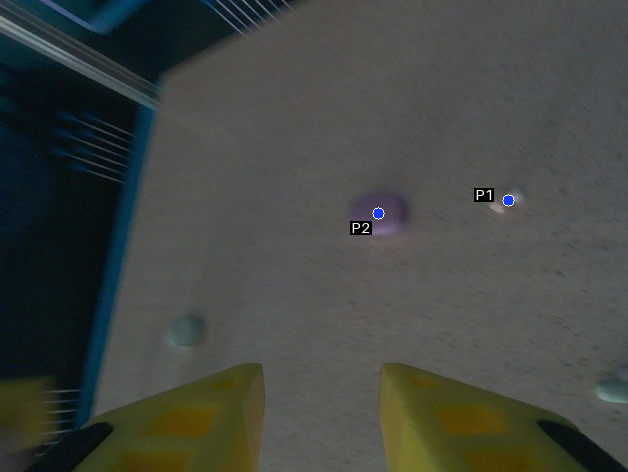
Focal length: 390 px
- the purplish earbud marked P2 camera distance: 38.2 cm
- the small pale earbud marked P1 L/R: right
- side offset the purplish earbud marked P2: right by 6.0 cm
